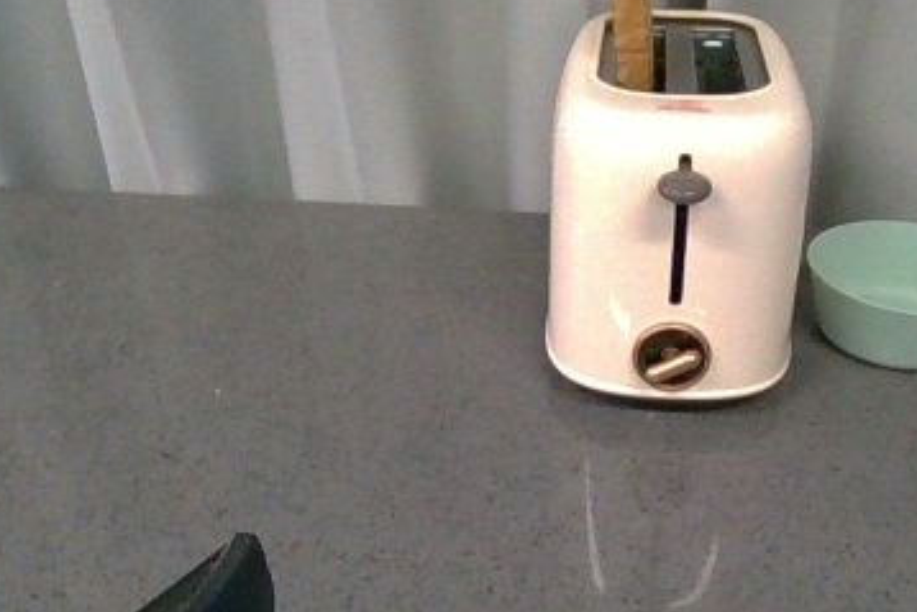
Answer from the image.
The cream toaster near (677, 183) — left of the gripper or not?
no
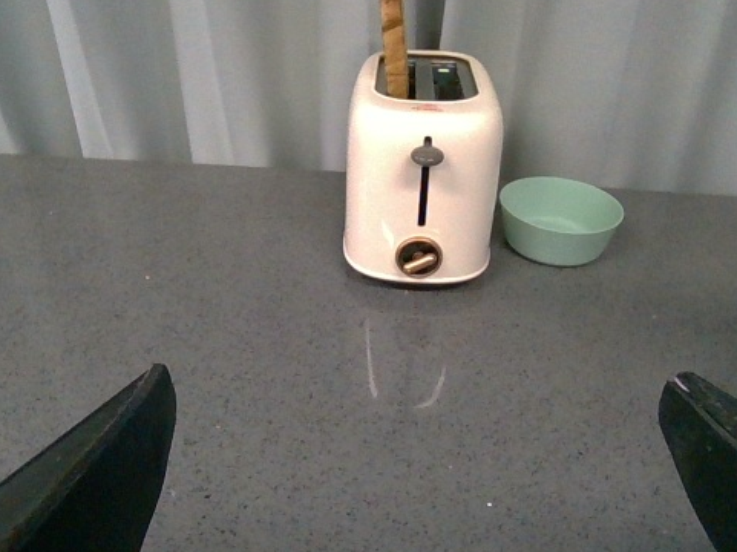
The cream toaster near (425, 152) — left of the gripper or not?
no
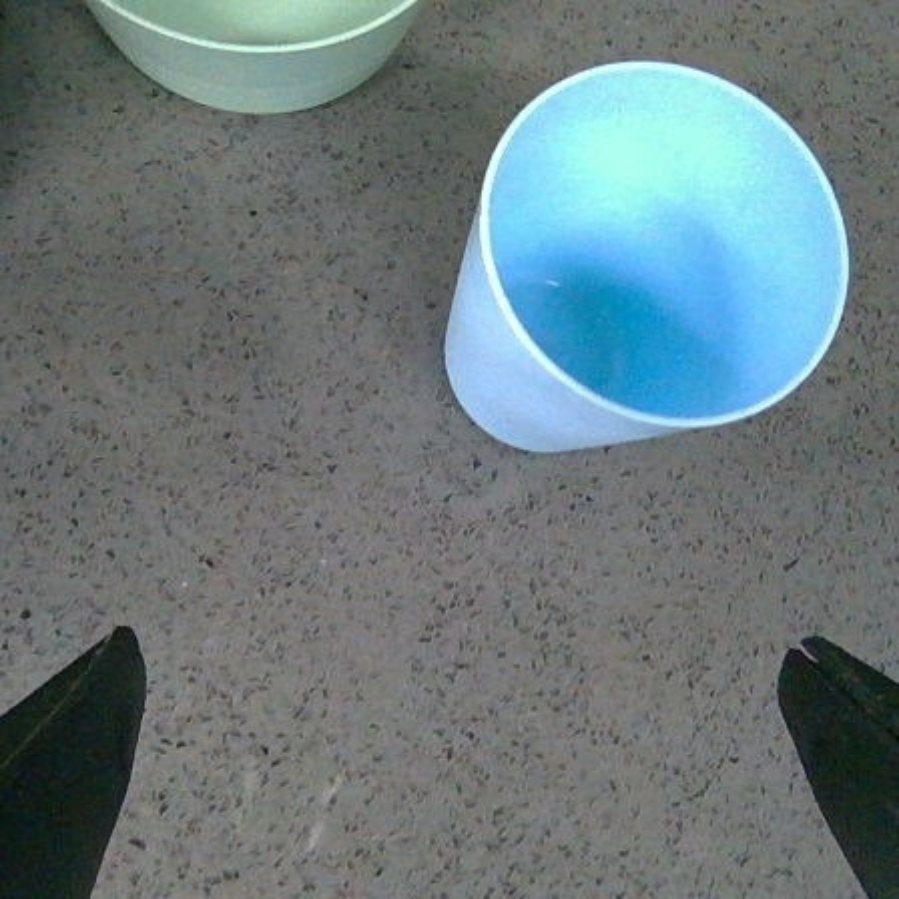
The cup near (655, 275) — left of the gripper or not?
no
